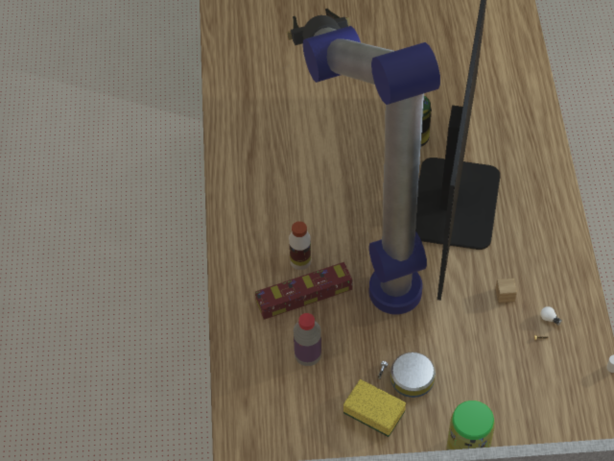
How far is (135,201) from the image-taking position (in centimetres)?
400.7

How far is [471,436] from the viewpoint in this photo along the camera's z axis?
7.745 ft

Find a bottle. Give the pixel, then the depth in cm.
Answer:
(299,246), 266.1 cm

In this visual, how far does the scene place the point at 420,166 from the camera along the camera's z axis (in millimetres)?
2878

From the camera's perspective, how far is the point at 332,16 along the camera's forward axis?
2597mm

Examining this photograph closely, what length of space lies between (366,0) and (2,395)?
146.4 cm

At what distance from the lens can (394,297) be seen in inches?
104.14

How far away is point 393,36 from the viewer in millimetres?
3101

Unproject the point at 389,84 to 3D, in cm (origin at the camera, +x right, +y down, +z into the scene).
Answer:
(13.1, -23.2, 213.4)

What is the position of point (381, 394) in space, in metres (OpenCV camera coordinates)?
(0.140, 0.309, 2.521)

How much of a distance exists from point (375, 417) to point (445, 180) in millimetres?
526

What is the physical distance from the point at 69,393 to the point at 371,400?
1.363 meters

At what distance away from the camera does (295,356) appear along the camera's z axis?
2606 mm

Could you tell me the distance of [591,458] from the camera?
84.14 inches

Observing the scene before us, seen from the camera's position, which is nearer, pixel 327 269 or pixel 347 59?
pixel 347 59

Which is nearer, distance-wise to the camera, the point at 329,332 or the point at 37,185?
the point at 329,332

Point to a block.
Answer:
(506,290)

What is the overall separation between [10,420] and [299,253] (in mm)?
1287

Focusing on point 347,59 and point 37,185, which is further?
point 37,185
